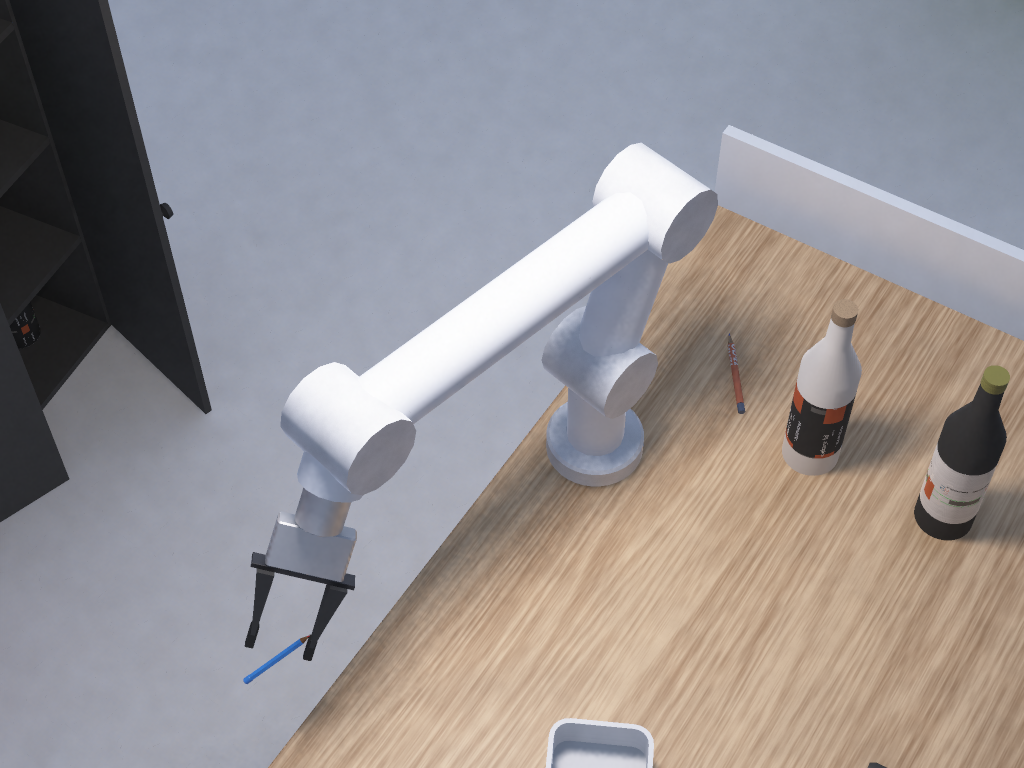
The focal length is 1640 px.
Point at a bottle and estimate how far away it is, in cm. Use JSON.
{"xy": [964, 461], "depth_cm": 197.7}
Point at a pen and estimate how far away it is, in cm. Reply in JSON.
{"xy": [736, 376], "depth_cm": 226.4}
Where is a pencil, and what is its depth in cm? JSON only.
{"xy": [274, 660], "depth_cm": 187.2}
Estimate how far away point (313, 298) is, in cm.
318.0
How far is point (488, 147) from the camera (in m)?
3.43
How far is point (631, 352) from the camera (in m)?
2.00
